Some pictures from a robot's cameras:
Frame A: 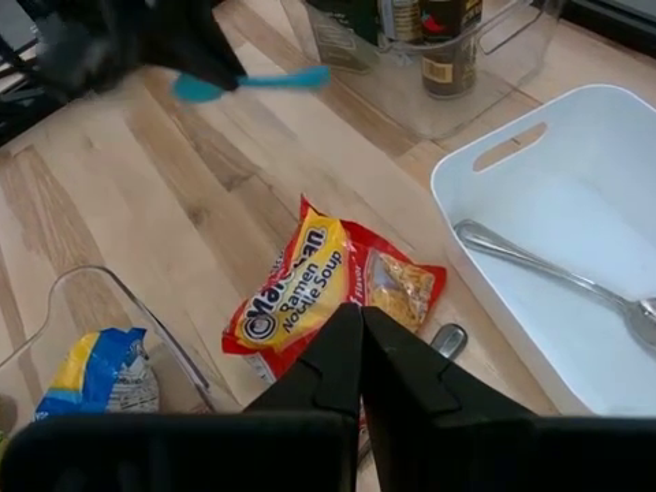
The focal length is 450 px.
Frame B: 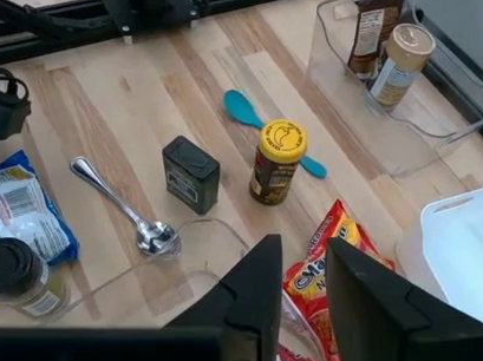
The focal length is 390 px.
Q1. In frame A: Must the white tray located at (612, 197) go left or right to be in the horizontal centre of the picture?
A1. left

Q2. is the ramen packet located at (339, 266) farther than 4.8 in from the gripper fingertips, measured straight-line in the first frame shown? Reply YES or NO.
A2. YES

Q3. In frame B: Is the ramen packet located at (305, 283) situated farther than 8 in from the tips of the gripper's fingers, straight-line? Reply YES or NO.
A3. YES

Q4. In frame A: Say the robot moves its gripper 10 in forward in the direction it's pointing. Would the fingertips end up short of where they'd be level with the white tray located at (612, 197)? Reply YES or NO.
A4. NO

